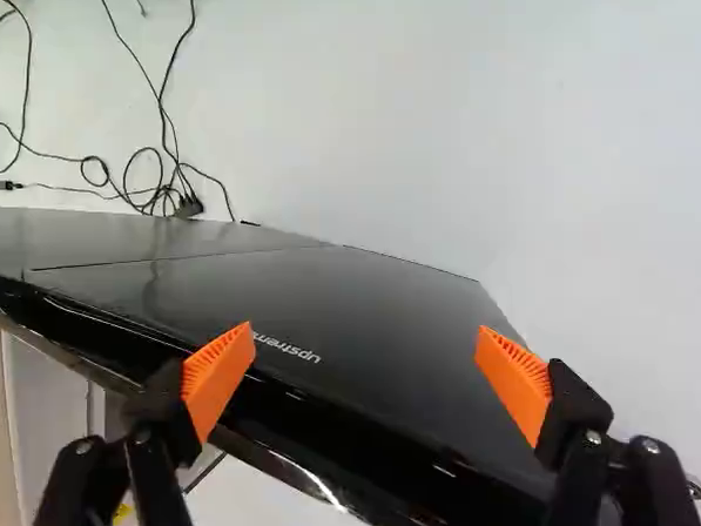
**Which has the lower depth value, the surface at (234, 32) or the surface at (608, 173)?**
the surface at (608, 173)

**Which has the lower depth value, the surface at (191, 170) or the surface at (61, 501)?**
the surface at (61, 501)

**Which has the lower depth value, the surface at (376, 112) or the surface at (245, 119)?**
the surface at (376, 112)

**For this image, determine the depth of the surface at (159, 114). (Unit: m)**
around 1.189 m

